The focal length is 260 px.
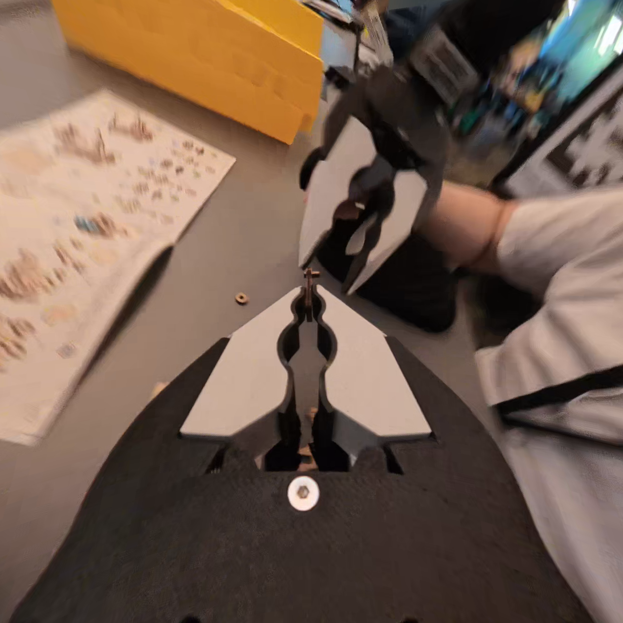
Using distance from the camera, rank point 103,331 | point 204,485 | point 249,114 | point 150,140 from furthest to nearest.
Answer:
point 249,114 → point 150,140 → point 103,331 → point 204,485

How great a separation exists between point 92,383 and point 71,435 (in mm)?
27

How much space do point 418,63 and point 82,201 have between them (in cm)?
26.1

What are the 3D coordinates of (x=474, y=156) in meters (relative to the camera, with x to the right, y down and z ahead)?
(2.190, -2.077, 3.504)

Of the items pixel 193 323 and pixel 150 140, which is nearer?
pixel 193 323

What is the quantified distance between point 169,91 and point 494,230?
17.94 inches

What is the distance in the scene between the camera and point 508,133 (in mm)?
3688

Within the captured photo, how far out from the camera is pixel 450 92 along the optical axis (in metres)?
0.180

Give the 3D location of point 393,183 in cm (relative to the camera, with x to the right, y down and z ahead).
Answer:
(5.5, -8.6, 17.5)

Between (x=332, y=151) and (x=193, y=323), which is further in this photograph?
(x=193, y=323)

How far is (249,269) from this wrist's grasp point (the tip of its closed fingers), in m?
0.100

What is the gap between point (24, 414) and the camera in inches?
5.16

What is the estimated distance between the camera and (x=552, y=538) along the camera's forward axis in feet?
0.709

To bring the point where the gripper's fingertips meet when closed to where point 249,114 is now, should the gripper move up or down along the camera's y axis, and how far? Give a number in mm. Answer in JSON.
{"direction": "up", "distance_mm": 241}

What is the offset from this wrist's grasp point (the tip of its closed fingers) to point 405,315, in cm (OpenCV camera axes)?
(9.9, 1.9, 12.0)

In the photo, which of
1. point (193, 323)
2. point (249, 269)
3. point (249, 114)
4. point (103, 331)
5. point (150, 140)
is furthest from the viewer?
point (249, 114)

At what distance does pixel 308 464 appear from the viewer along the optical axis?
0.167 meters

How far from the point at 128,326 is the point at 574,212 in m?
0.447

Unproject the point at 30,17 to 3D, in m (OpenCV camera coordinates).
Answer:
(-0.306, -0.321, 0.285)

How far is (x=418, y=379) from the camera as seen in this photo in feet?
0.258

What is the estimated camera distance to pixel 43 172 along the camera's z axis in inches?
7.81

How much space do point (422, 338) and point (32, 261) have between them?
0.312m

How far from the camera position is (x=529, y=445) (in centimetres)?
24.5

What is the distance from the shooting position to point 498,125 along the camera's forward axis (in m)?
3.442

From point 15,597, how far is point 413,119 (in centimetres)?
32.2

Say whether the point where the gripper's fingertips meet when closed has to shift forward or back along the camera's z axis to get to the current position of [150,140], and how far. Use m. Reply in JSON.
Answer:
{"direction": "forward", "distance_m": 0.110}
